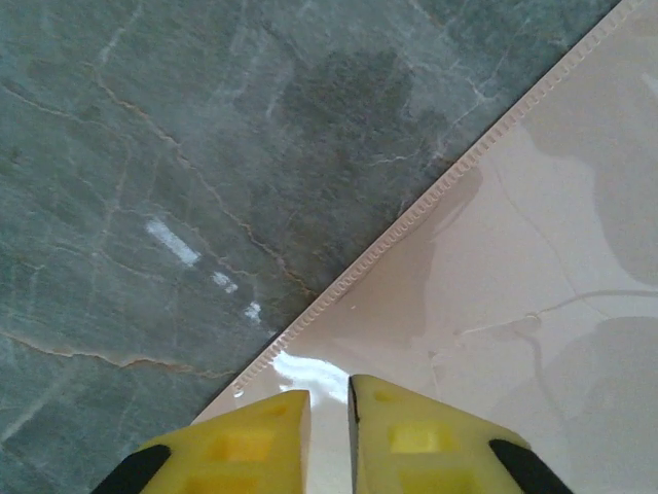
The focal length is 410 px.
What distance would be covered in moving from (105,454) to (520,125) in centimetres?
15.5

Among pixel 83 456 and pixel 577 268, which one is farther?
pixel 83 456

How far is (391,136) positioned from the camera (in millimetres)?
95

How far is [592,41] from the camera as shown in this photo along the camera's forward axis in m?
0.087

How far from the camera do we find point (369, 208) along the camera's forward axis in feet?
0.332

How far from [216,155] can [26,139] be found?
4.8 cm

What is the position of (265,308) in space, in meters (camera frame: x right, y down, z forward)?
(-0.016, 0.016, 0.111)

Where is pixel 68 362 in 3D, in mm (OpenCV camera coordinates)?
(-76, 34, 119)

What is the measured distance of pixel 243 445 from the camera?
6.6cm

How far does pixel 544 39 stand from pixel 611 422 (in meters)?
0.107

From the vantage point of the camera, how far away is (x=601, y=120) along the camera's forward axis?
0.301 ft

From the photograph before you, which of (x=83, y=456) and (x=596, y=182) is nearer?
(x=596, y=182)

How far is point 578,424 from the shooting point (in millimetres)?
118

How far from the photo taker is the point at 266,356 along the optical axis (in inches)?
4.56

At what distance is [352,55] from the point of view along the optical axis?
90 millimetres

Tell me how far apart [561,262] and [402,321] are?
0.043 metres

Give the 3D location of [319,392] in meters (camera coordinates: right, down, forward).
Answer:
(-0.001, 0.043, 0.119)

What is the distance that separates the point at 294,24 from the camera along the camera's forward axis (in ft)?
0.291

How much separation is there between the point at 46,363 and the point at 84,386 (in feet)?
0.042

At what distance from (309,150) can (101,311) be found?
74 millimetres

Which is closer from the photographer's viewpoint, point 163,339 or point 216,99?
point 216,99
